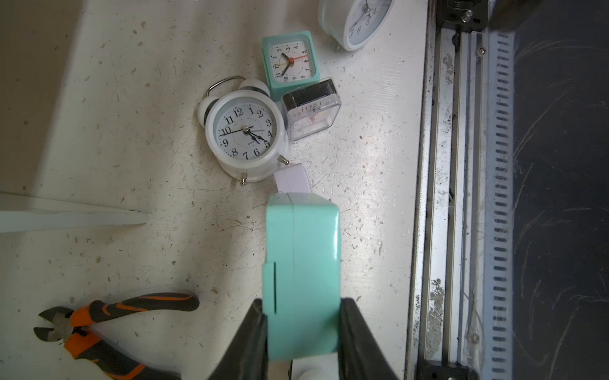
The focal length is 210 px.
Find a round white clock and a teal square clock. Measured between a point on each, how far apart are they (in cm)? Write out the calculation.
Round white clock: at (239, 119), depth ≈ 22.7 cm
Teal square clock: at (288, 50), depth ≈ 25.0 cm
Offset across the image ≈ 9.8 cm
Depth offset = 25.0 - 22.7 = 2.3 cm
Total distance = √(offset across the image² + depth offset²) = √(9.8² + 2.3²) = 10.1 cm
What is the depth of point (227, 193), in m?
0.251
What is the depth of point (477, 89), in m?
0.288
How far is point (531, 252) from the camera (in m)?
0.267
